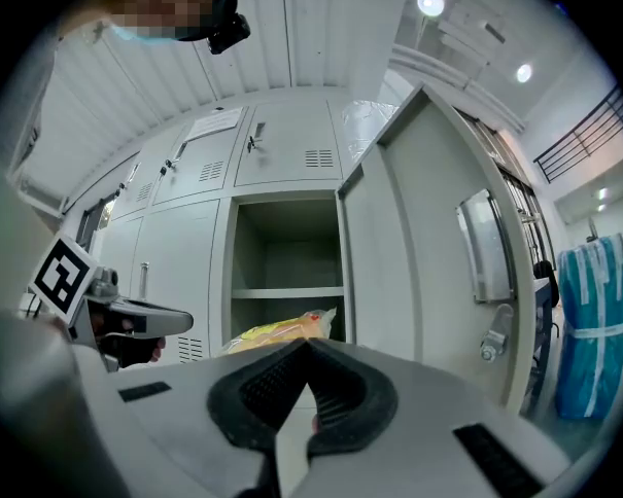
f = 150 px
Q1. Nearer to camera: point (385, 198), or the packet at (281, 329)?
A1. The packet at (281, 329) is the nearer one.

Q2. Nearer to camera: point (354, 167), or point (393, 217)?
A2. Point (393, 217) is the nearer one.

Q3. Nearer to camera: point (169, 267), or point (387, 272)?
A3. Point (387, 272) is the nearer one.

Q4. Nearer to camera: point (241, 207), or point (378, 249)?
A4. Point (378, 249) is the nearer one.

